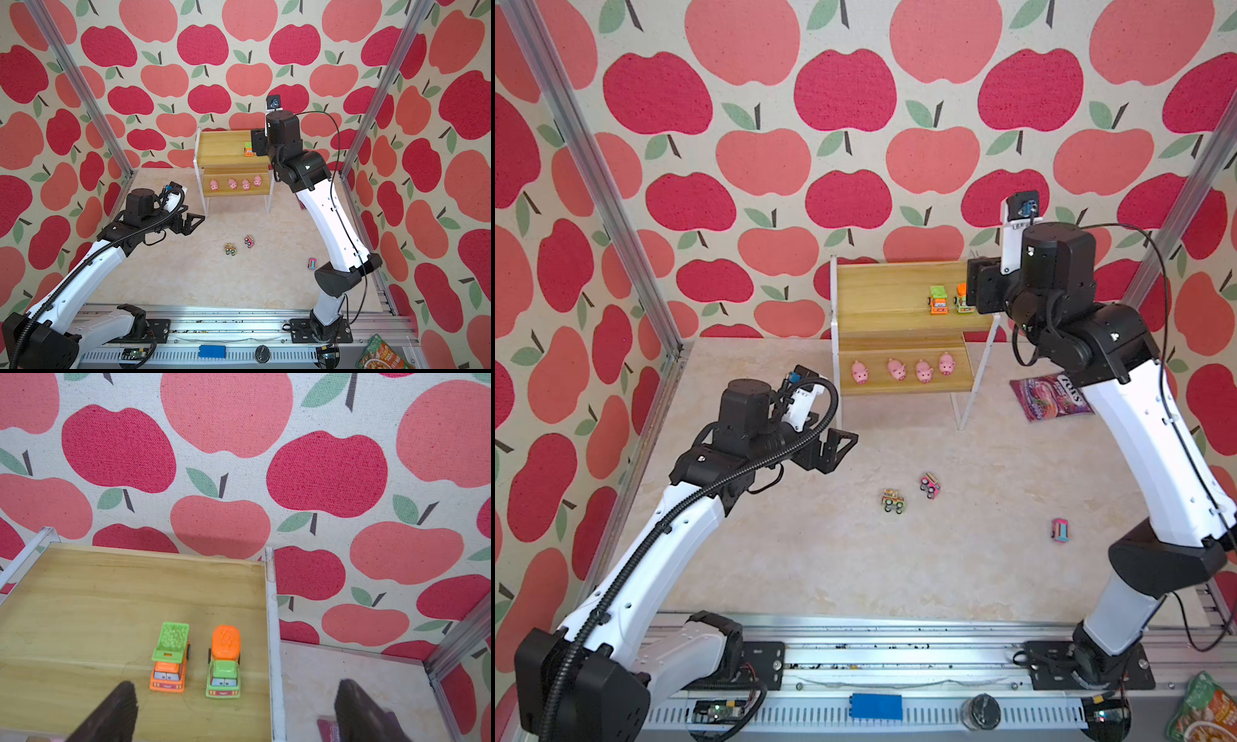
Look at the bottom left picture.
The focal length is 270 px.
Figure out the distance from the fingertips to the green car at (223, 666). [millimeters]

143 mm

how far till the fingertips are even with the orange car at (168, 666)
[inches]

3.8 in

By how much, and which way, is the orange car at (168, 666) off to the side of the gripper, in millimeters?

left: 54 mm

